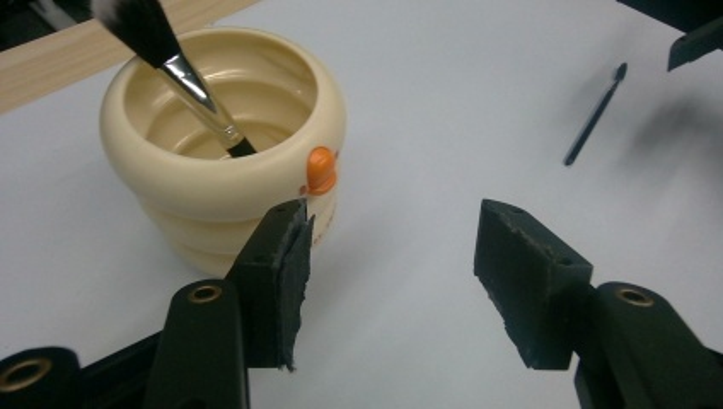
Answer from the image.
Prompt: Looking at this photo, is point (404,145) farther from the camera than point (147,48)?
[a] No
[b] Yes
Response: b

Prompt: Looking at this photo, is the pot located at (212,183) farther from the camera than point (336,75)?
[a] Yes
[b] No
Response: b

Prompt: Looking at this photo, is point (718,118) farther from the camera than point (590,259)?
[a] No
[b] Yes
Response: b

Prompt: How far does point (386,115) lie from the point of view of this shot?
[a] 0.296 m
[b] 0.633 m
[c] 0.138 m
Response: a

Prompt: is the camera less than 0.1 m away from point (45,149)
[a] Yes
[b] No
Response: b

